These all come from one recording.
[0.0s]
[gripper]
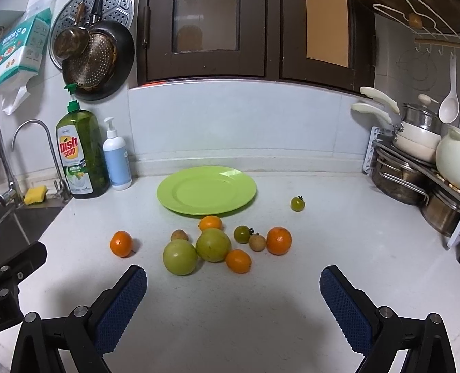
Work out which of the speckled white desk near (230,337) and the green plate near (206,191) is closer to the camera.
the speckled white desk
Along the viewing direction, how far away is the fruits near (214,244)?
27.2 centimetres
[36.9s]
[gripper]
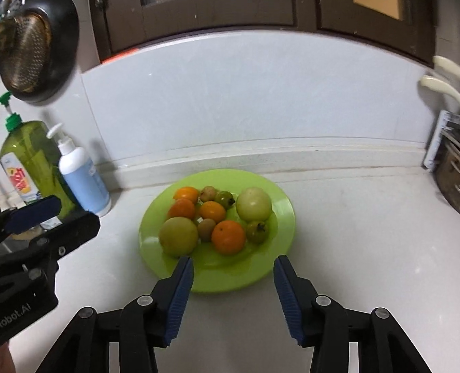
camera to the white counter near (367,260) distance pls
22.1 centimetres
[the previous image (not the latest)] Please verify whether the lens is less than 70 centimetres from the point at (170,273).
yes
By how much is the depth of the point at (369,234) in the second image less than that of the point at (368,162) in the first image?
31.9 centimetres
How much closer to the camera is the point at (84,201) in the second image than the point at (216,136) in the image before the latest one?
24.4 centimetres
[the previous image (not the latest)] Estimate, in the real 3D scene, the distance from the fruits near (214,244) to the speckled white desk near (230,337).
12.4 centimetres
